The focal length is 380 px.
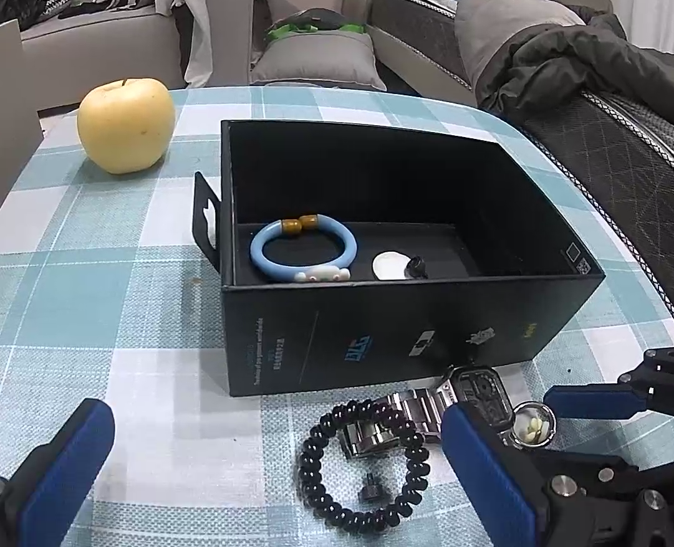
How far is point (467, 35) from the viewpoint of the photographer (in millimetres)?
777

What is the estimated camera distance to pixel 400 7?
120.4cm

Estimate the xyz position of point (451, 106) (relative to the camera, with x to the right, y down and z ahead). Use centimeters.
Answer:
(16.3, -22.9, 47.9)

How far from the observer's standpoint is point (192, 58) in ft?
3.268

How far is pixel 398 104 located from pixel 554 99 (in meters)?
0.435

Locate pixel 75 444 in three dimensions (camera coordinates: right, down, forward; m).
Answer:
(-0.063, 0.042, 0.072)

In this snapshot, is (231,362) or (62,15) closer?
(231,362)

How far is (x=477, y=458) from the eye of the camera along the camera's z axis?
87mm

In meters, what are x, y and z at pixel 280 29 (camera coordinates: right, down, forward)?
(-0.190, -1.023, 1.358)

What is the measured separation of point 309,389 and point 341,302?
0.199ft

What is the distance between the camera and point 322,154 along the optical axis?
20.6 cm

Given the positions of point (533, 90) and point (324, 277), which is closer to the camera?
point (324, 277)

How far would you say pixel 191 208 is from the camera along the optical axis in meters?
0.237

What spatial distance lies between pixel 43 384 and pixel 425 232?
0.803 feet

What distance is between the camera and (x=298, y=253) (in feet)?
0.723

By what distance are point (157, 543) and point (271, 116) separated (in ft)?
1.164

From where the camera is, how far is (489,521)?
74 mm

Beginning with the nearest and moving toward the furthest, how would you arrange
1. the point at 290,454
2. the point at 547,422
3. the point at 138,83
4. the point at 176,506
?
the point at 176,506, the point at 290,454, the point at 547,422, the point at 138,83

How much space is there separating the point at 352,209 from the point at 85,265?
167 mm

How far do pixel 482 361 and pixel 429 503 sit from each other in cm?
7.6

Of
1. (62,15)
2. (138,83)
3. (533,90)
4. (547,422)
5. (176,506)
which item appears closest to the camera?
(176,506)

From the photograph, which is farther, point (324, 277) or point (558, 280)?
point (324, 277)

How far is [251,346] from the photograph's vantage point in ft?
0.420
